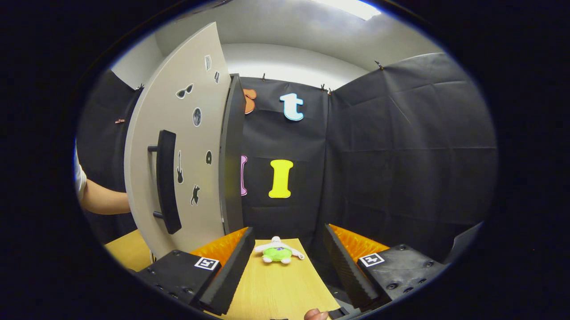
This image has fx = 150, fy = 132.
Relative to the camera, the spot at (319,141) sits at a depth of 98 cm.
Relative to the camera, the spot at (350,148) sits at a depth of 83 cm.
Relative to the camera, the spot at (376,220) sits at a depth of 58 cm.
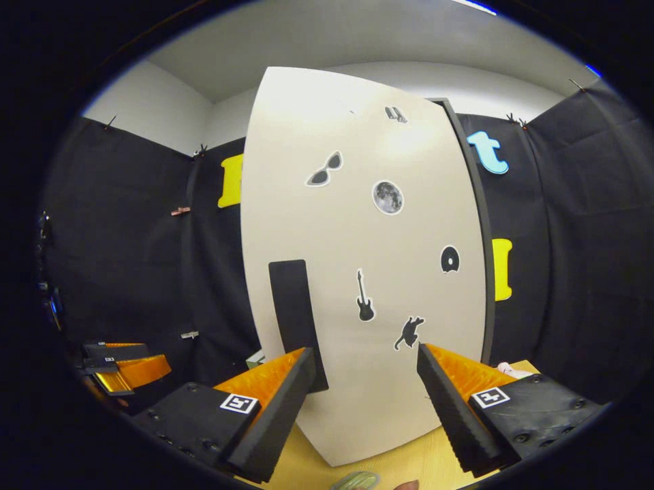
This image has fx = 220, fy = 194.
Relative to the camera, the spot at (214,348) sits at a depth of 71 cm.
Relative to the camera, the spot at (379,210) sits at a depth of 26 cm.
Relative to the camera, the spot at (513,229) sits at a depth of 72 cm.
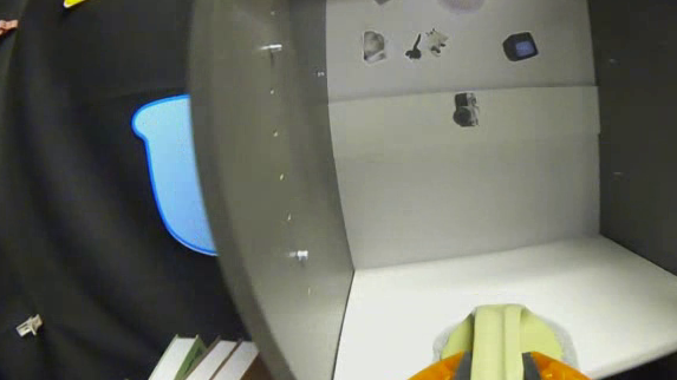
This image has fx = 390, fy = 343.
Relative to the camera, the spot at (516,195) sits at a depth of 47 cm.
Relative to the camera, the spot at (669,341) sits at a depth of 19 cm.
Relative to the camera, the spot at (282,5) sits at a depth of 28 cm.
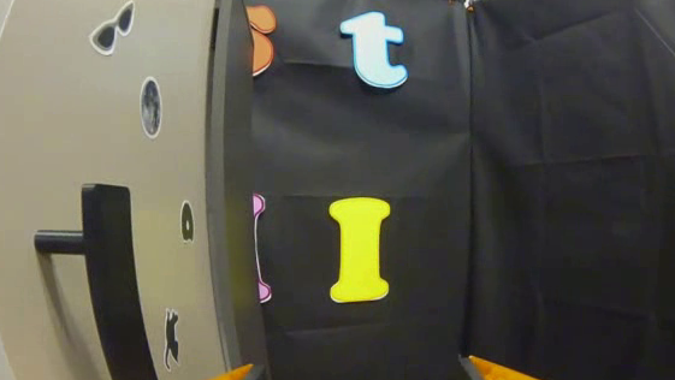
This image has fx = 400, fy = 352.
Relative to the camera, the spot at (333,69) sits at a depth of 90 cm.
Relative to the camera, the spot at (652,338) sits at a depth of 49 cm.
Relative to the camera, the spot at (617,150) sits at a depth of 60 cm.
